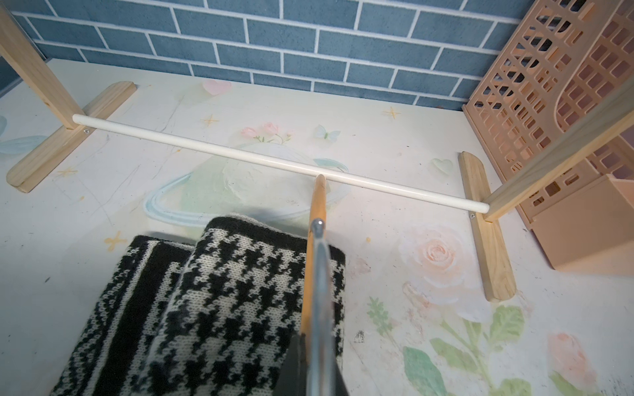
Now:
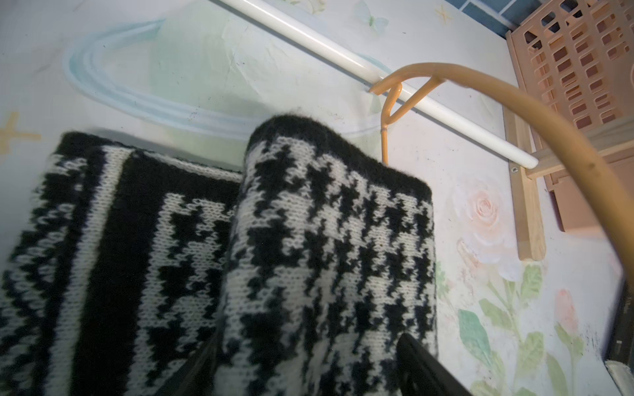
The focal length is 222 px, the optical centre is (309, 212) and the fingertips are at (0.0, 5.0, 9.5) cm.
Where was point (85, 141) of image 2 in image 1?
[141, 239]
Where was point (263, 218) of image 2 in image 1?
[190, 268]
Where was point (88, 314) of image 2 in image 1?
[119, 322]
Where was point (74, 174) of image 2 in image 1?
[133, 255]
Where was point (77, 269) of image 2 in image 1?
[123, 301]
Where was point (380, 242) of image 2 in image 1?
[281, 284]
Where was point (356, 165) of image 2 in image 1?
[262, 237]
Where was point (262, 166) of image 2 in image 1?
[198, 243]
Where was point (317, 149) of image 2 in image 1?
[230, 232]
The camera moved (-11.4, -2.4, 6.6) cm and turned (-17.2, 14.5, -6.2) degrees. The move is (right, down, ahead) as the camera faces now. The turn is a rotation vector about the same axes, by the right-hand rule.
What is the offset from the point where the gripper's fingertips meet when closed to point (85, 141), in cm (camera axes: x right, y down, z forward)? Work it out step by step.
Same point in image 1: (141, 239)
Lens distortion: small
Corrected for the turn = (141, 239) rotated by (17.2, -14.5, 6.2) degrees = (24, 141)
Disparity in x = 24 - 85 = -61 px
Pixels from centre = 24 - 309 = -285 px
Depth = (focal length * move right - pixels from centre * move ahead) / disparity = (222 * (-11.4) - (-285) * 6.6) / (-61) = (-2530.8 - (-1881)) / (-61) = -649.8 / (-61) = 10.7 cm
Right of the camera: about -10.8 cm
Down from the camera: about -3.2 cm
Offset = (right, down, depth) - fingertips = (-10.8, -3.2, 10.7) - (0.0, 5.0, 9.5) = (-10.8, -8.2, 1.2) cm
Would closing now pinch that exact spot? no
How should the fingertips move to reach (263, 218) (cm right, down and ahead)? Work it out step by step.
Same point in image 1: (190, 268)
Lens distortion: small
Corrected for the turn = (190, 268) rotated by (17.2, -14.5, 6.2) degrees = (106, 185)
Disparity in x = 106 - 263 = -157 px
Pixels from centre = 106 - 309 = -203 px
Depth = (focal length * move right - pixels from centre * move ahead) / disparity = (222 * (-11.4) - (-203) * 6.6) / (-157) = (-2530.8 - (-1339.8)) / (-157) = -1191 / (-157) = 7.6 cm
Right of the camera = (x - centre x) * depth / focal length = (263 - 309) * 7.6 / 222 = -1.6 cm
Down from the camera = (y - centre y) * depth / focal length = (218 - 212) * 7.6 / 222 = 0.2 cm
Offset = (right, down, depth) - fingertips = (-1.6, 0.2, 7.6) - (0.0, 5.0, 9.5) = (-1.6, -4.8, -1.9) cm
Would closing now pinch that exact spot? no
